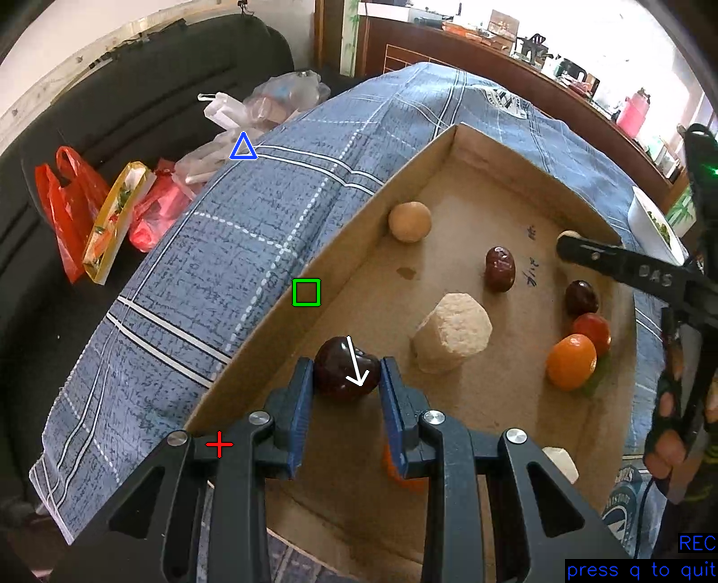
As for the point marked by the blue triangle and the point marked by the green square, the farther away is the point marked by the blue triangle.
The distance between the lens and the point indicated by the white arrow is four inches.
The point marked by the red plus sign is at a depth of three inches.
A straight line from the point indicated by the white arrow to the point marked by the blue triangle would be twenty-five inches long.
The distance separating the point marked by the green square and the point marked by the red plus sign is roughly three inches.
